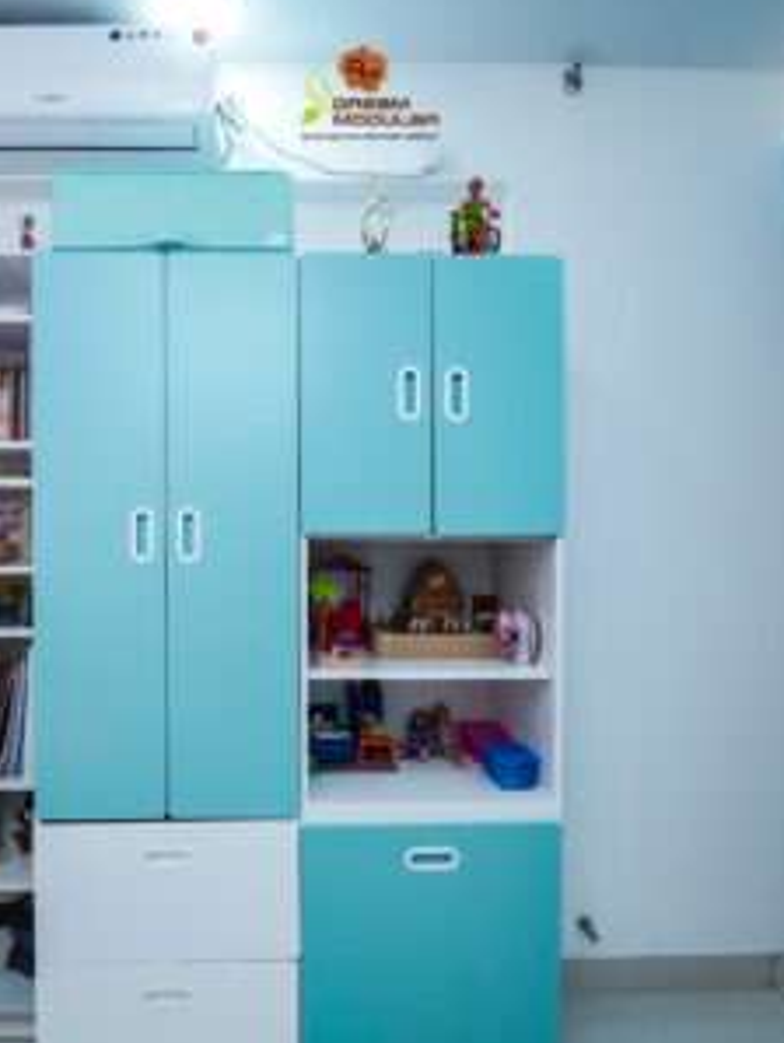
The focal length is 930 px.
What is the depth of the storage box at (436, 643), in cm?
243.6
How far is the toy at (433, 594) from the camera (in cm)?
256.2
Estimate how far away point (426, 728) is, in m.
2.648
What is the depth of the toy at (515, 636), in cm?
234.9
